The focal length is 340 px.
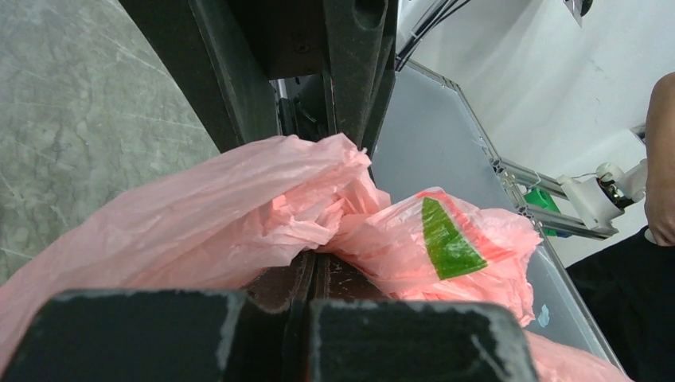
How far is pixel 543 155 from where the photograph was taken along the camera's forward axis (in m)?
1.605

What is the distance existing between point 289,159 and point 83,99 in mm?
313

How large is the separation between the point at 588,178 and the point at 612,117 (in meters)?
0.819

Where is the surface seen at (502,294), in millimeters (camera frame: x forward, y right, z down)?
(95, 46, 28)

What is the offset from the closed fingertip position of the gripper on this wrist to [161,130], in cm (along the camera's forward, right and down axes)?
(18.0, -16.3, -7.8)

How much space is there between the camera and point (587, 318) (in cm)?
58.7

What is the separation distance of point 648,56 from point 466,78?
0.656m

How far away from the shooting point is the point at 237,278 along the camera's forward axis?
8.3cm

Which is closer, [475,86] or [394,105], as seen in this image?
[394,105]

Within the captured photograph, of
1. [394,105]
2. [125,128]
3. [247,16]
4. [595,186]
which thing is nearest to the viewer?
[247,16]

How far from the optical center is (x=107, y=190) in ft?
0.886

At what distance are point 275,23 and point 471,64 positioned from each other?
44.59 inches

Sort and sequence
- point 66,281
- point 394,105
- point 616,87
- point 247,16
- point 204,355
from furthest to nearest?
point 616,87 → point 394,105 → point 247,16 → point 66,281 → point 204,355

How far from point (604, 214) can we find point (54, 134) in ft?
3.341

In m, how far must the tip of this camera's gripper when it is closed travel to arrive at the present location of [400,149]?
0.432

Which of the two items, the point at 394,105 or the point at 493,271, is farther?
the point at 394,105

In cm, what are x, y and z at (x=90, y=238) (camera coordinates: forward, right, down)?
(8.0, -5.8, 1.1)

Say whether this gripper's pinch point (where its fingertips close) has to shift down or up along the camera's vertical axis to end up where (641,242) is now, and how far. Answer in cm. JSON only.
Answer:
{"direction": "down", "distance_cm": 8.8}

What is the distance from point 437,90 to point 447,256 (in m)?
0.806

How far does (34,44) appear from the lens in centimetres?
30.6

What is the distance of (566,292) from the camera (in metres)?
0.609

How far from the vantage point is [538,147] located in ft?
5.140

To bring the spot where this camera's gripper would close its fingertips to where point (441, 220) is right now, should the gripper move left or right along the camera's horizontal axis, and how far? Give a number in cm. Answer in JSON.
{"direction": "right", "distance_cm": 3.4}

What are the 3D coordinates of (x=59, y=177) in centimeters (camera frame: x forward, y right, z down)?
(25.6, -20.9, -1.2)

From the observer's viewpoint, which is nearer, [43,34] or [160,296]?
[160,296]

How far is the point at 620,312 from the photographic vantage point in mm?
706

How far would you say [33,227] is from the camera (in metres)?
0.230
